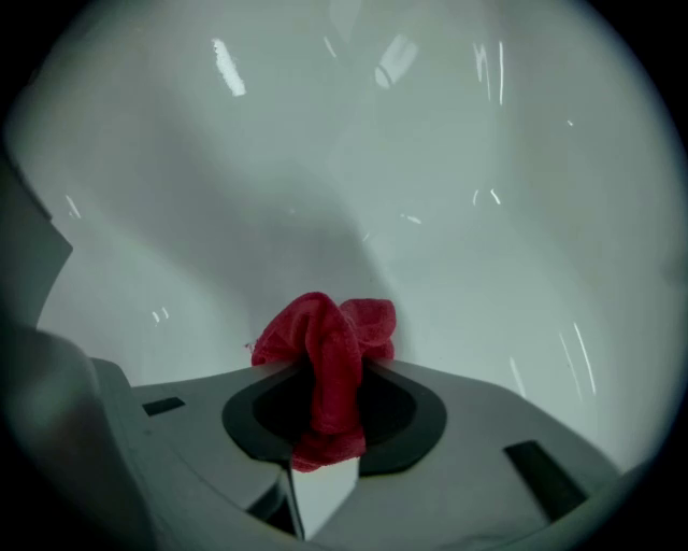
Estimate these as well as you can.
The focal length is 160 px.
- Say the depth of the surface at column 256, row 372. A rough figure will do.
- The depth is 7cm.
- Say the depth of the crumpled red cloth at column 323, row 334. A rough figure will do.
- The depth is 9cm.
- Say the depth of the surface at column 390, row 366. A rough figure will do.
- The depth is 8cm.
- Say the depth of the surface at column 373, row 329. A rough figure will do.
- The depth is 10cm.
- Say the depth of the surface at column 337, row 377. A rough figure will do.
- The depth is 8cm.
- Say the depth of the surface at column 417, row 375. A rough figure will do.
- The depth is 7cm.
